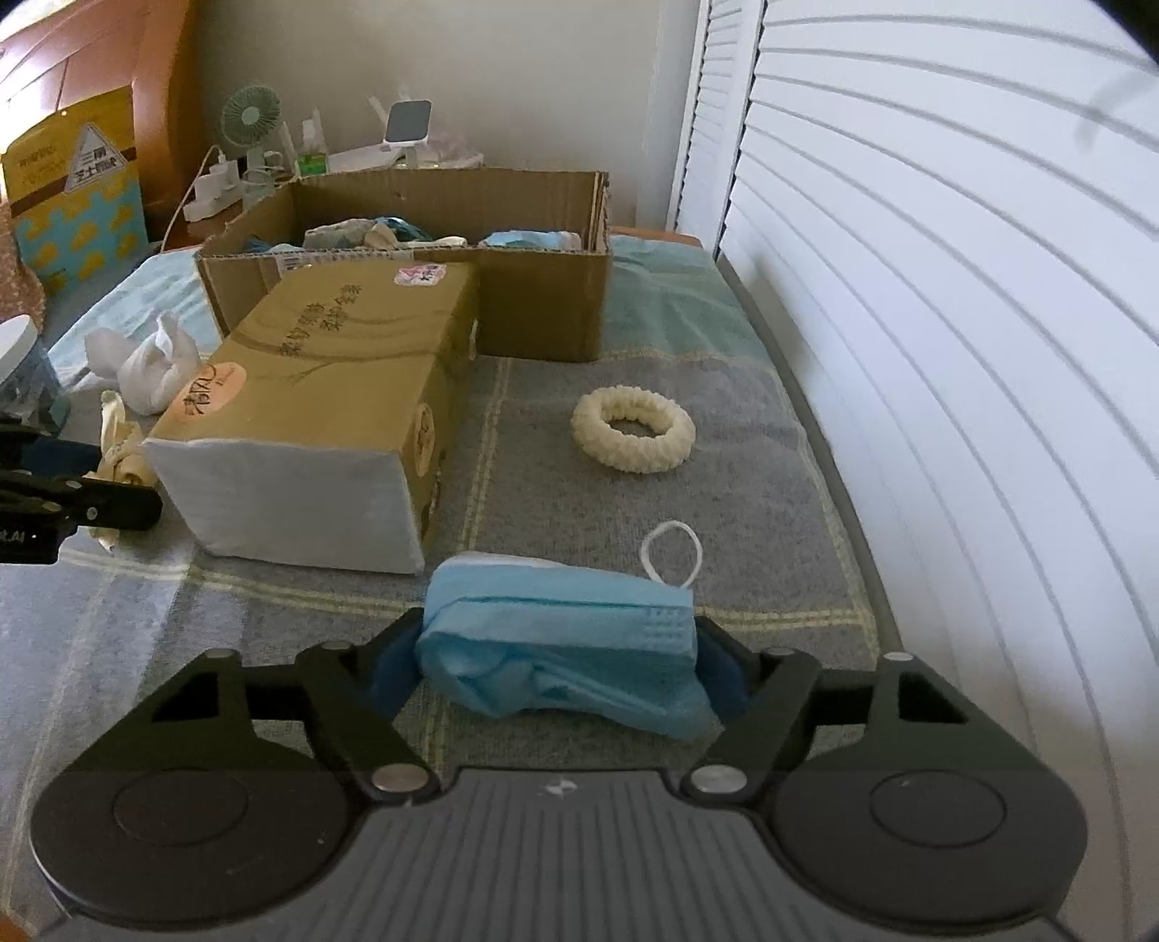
[INFO] the cream scrunchie seen at (x=625, y=453) span across (cm): 4.7
[INFO] the cream scrunchie seen at (x=625, y=453) → the blue paper face mask seen at (x=516, y=632) length (cm): 10.4
